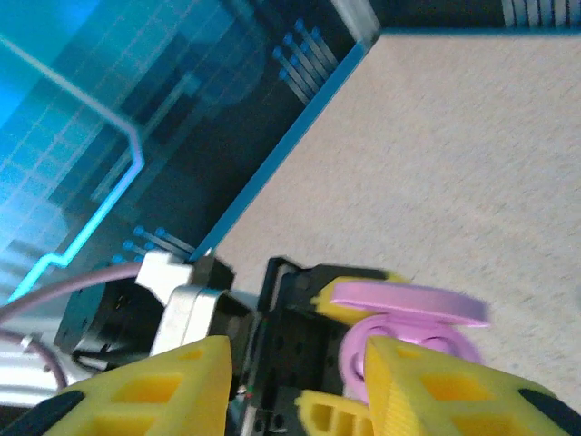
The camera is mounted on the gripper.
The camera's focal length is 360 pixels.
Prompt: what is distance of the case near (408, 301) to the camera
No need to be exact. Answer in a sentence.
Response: The camera is separated from the case near (408, 301) by 123 millimetres.

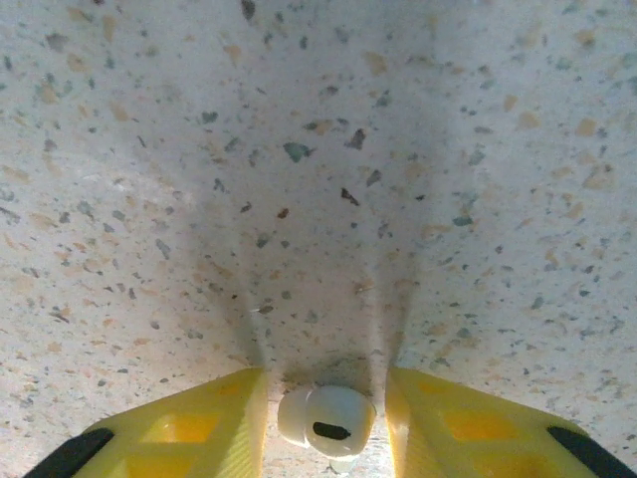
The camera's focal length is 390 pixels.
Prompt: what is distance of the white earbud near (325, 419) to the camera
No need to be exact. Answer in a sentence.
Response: The camera is separated from the white earbud near (325, 419) by 84 millimetres.

